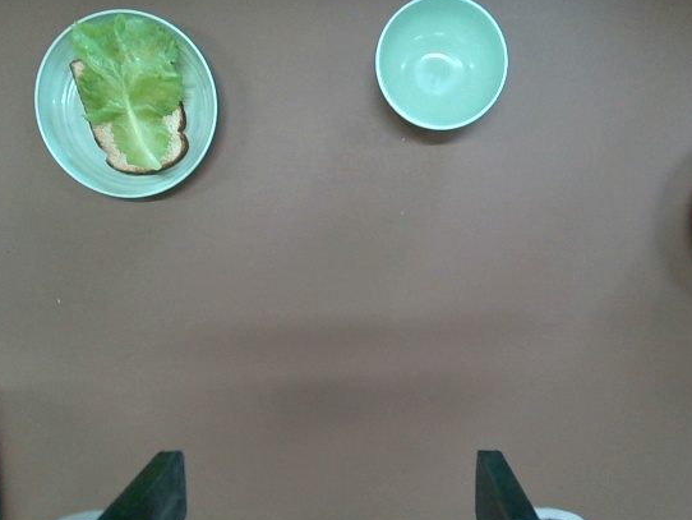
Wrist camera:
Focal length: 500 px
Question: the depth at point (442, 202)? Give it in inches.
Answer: Its depth is about 22.3 in.

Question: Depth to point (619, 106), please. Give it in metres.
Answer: The depth is 0.550 m.

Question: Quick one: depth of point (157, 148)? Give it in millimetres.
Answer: About 548 mm from the camera.

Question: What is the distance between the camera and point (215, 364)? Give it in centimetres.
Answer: I'd say 59.0 cm.

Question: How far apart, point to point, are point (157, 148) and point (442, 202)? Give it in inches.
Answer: About 12.6 in, straight-line.

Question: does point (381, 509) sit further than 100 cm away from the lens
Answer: no

